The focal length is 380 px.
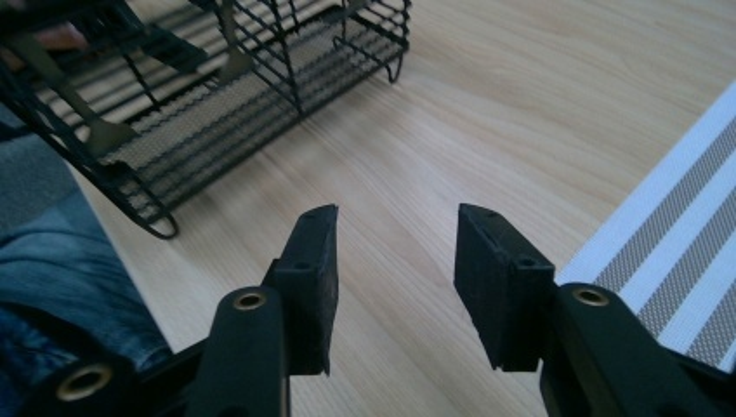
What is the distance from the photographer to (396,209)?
0.218m

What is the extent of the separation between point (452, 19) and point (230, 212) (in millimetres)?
246

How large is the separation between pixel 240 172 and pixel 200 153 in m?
0.026

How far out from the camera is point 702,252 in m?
0.193

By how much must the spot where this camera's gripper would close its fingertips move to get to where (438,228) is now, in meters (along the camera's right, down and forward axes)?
(0.031, 0.005, 0.097)

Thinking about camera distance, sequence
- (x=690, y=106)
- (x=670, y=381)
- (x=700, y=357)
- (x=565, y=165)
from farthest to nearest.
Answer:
(x=690, y=106)
(x=565, y=165)
(x=700, y=357)
(x=670, y=381)

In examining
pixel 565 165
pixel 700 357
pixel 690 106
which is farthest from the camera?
pixel 690 106

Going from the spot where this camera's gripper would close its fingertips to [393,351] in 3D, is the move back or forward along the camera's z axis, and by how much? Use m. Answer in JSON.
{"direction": "forward", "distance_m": 0.063}

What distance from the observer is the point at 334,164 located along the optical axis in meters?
0.240

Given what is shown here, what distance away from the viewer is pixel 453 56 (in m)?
0.295

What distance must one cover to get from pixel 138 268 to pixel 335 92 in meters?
0.164

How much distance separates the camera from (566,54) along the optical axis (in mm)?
288

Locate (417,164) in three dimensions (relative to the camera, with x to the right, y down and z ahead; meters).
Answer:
(0.031, -0.027, 0.236)

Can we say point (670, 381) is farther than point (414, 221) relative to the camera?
No

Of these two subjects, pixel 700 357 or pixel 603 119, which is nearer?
pixel 700 357

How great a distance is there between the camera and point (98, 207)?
230mm

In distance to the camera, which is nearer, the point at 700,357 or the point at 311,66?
the point at 700,357

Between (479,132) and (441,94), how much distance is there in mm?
44

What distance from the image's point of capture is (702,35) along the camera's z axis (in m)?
0.292

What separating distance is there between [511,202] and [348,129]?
0.115 m

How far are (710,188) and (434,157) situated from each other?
0.517 feet

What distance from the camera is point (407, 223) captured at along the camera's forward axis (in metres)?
0.213

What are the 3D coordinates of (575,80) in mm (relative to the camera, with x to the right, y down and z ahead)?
(151, -92, 272)

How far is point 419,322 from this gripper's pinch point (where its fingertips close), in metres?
0.086

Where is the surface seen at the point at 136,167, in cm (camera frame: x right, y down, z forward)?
(-15.3, -2.7, 24.8)

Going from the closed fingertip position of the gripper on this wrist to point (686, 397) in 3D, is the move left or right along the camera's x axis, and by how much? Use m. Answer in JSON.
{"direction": "right", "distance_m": 0.031}

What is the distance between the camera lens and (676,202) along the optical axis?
211mm
